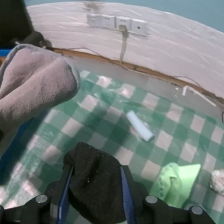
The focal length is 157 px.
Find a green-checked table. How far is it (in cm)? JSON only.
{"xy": [179, 128], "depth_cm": 29.9}
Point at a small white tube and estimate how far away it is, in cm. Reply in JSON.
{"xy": [140, 127], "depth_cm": 30.3}
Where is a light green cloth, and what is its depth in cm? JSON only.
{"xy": [176, 182], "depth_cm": 21.8}
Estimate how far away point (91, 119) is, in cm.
32.7
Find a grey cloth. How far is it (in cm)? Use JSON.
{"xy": [32, 93], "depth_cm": 14.2}
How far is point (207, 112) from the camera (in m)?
0.718
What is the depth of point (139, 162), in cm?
28.8
